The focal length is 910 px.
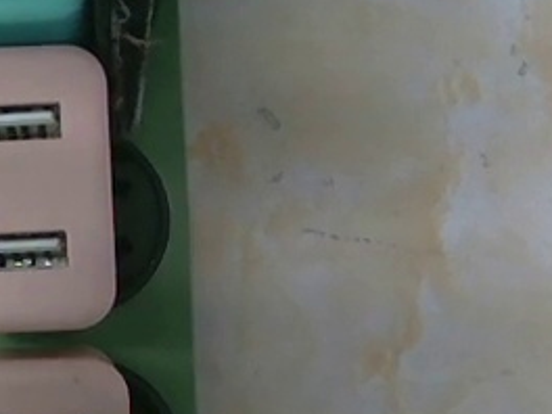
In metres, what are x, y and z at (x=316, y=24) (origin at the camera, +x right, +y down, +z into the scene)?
(0.008, -0.041, 0.216)

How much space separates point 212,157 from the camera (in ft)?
0.69

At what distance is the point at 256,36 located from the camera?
0.21 metres

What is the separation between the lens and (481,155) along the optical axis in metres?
0.22

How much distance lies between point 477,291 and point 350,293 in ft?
0.10

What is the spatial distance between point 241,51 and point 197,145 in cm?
2.3

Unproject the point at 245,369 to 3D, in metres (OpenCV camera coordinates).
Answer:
(-0.007, 0.037, 0.207)

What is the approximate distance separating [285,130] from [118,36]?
3.38 inches

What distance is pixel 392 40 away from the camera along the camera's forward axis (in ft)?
0.72

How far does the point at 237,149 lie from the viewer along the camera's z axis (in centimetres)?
21.1

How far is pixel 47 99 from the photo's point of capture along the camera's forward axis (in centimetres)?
12.5

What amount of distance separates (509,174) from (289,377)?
0.221ft

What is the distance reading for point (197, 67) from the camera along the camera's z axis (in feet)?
0.69

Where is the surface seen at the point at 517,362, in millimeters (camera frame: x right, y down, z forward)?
(54, 36, 219)

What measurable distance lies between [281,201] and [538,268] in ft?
0.20

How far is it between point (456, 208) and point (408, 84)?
0.03 m

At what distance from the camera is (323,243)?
0.21 metres

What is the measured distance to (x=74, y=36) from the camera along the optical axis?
0.13m

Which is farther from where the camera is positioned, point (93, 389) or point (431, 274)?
point (431, 274)

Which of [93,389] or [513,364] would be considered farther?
[513,364]
